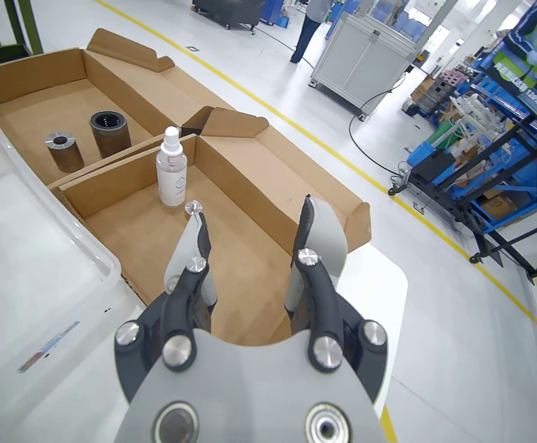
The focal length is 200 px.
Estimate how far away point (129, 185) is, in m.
0.32
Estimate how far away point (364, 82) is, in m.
2.30
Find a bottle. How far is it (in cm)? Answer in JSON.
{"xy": [171, 173], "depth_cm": 28.0}
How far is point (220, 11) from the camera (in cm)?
288.2
